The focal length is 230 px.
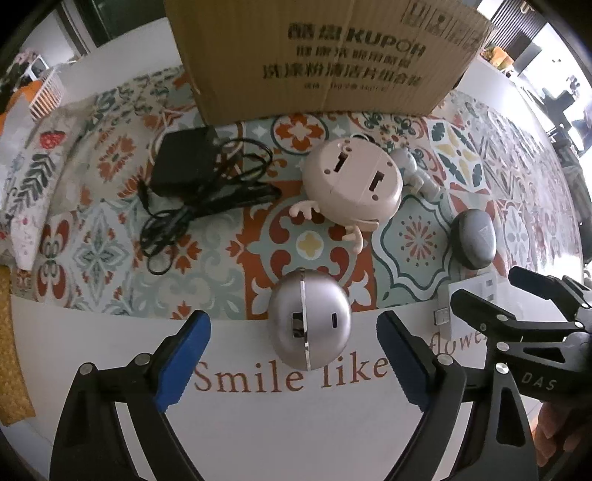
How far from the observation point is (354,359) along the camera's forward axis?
150mm

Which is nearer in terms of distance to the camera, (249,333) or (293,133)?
(249,333)

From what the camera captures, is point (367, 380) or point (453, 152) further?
point (453, 152)

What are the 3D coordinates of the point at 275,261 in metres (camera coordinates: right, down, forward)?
(-0.013, 0.007, 0.158)

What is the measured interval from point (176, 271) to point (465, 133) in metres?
0.352

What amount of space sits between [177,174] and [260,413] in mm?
183

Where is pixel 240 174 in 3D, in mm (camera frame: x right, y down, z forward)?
(-39, -57, 159)

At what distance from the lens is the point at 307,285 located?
130mm

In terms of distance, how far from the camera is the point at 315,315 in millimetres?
124

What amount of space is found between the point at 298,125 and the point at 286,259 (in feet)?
0.388

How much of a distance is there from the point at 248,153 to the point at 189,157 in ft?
0.161

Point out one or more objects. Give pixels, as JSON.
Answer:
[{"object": "large cardboard box", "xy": [326, 56]}, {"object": "tangled cable", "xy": [185, 163]}]

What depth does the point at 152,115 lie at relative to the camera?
173 millimetres

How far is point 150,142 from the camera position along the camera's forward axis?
16.7 cm

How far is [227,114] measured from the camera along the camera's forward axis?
15.3cm

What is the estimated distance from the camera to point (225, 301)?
151 mm

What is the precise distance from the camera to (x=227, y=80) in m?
0.116
